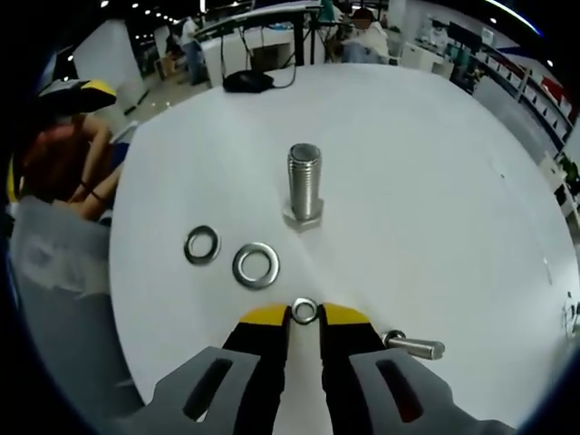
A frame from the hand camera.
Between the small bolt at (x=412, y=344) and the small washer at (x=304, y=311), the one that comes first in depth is the small bolt.
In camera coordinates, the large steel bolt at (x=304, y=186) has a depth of 11.5cm.
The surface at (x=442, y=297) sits 11.8cm from the camera.
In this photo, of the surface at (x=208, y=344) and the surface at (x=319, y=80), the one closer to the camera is the surface at (x=208, y=344).
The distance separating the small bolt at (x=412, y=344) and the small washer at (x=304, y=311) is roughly 7.5cm.
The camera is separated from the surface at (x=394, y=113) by 24.8cm.
